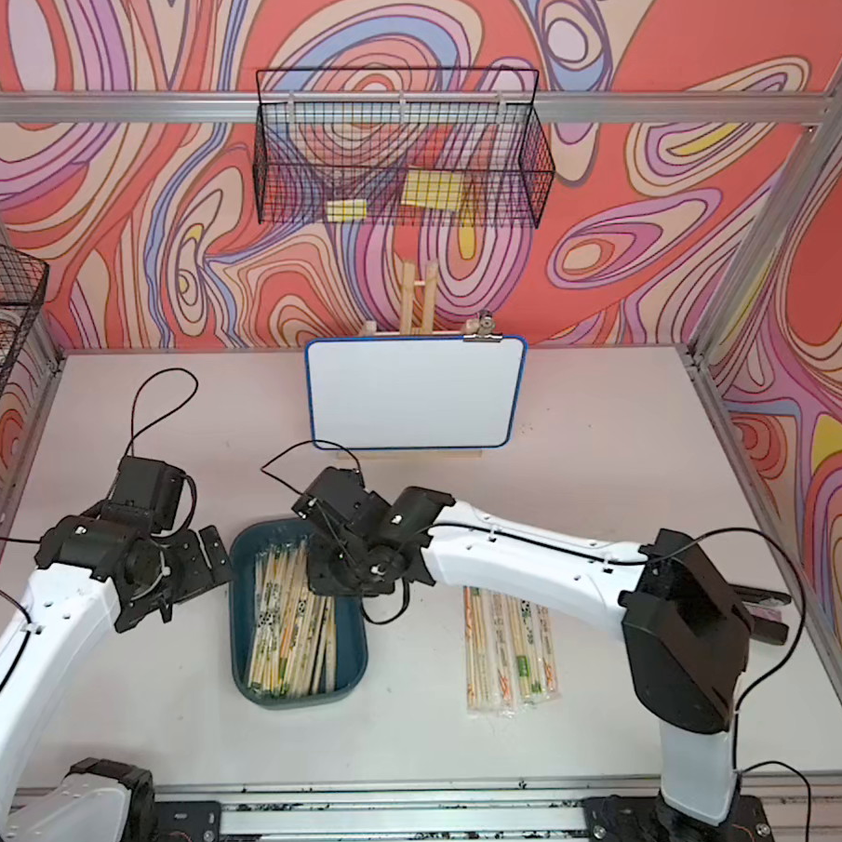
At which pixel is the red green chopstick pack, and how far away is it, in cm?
(478, 610), 91.6 cm
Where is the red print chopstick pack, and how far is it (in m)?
(551, 677), 0.861 m
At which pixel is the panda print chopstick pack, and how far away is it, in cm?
(534, 640), 89.3 cm
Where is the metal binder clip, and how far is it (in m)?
(482, 328), 0.886 m
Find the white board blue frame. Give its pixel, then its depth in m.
(382, 393), 0.967 m
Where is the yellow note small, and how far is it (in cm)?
(354, 210), 84.3 cm
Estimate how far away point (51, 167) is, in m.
0.992
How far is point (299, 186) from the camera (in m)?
1.029
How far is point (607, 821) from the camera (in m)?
0.752
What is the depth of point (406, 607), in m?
0.709
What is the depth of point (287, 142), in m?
0.978
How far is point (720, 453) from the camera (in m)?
1.087
